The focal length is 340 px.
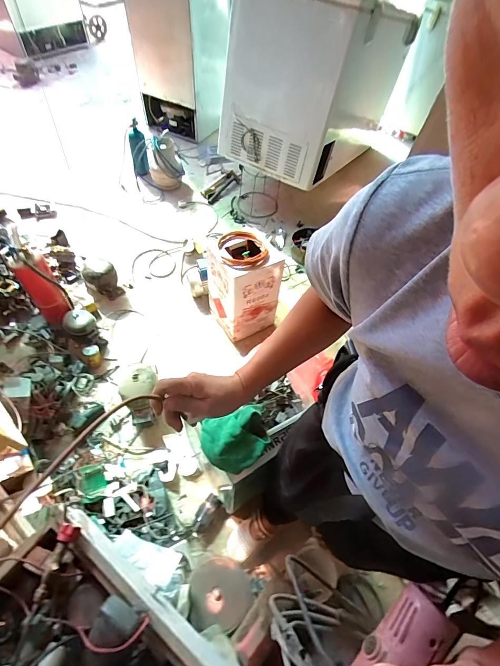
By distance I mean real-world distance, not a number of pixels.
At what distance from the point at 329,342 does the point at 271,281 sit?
3.136ft

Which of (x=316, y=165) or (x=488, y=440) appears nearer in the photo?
(x=488, y=440)

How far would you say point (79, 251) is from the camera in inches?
70.26

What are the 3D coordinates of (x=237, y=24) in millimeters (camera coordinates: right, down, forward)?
(-59, -1419, 1541)

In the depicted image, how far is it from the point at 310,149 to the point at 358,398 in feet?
5.657

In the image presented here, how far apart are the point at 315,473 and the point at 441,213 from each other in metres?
0.462

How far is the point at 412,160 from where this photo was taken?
240 millimetres

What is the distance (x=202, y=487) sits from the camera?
127.0 cm

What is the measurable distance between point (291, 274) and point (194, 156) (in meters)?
1.288

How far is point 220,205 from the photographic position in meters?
2.243

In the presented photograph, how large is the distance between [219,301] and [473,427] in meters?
1.349

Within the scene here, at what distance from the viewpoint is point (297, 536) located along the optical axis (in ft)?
3.873

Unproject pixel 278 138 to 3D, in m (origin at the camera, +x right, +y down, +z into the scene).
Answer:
(0.161, -1.089, 1.874)

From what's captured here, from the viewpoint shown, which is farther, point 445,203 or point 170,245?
point 170,245

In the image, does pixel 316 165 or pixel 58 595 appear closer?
pixel 58 595

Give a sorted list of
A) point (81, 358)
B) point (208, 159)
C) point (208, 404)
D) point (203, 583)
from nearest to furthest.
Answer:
point (208, 404) < point (203, 583) < point (81, 358) < point (208, 159)

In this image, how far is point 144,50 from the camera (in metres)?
1.769

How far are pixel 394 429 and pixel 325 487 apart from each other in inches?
11.67

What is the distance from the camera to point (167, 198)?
223.7 cm

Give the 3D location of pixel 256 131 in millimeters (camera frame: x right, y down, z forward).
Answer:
(36, -1101, 1831)

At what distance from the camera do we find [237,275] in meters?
1.327

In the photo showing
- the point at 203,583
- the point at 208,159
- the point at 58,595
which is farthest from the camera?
the point at 208,159

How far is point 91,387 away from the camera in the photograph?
144.7 cm
